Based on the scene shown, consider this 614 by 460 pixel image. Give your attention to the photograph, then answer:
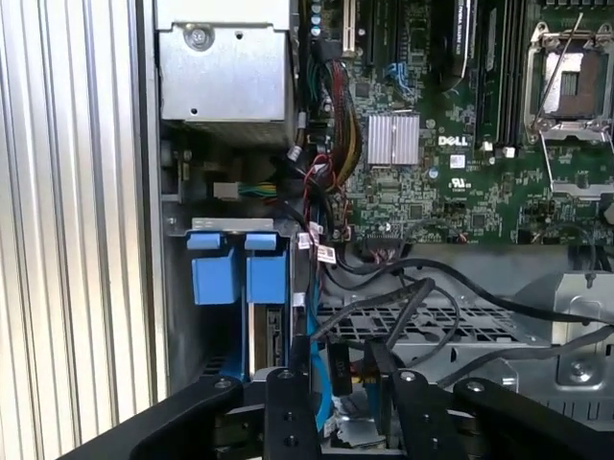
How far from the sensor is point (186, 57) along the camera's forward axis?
7.35 inches

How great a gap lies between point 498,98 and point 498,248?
0.462ft

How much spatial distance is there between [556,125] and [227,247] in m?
0.309

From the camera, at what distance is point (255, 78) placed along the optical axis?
189mm

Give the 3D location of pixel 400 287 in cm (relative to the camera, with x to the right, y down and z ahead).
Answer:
(9.1, 5.0, 36.7)

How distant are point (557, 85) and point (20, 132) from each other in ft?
1.586

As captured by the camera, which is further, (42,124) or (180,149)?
(42,124)

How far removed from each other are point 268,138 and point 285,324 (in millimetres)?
125

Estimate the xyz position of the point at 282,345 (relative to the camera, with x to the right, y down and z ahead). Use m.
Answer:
(-0.014, 0.064, 0.221)

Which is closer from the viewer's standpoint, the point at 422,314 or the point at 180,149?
the point at 180,149

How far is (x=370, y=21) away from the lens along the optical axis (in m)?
0.321

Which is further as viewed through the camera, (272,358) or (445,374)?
(445,374)

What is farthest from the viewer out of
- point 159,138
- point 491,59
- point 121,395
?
point 121,395

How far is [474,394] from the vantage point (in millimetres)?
91

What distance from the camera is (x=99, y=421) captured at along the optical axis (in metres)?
0.370

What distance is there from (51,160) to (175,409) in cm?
34.5

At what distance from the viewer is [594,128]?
13.17 inches

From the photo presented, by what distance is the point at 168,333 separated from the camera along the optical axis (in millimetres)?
213

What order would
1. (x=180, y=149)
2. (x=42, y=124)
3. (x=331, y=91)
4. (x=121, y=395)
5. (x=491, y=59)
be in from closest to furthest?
(x=180, y=149) → (x=331, y=91) → (x=491, y=59) → (x=42, y=124) → (x=121, y=395)

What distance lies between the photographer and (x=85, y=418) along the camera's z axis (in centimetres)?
36.9

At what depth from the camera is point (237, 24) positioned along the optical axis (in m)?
0.185

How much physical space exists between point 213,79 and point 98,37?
223 millimetres

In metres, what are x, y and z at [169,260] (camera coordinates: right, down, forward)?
(-0.076, 0.014, 0.210)
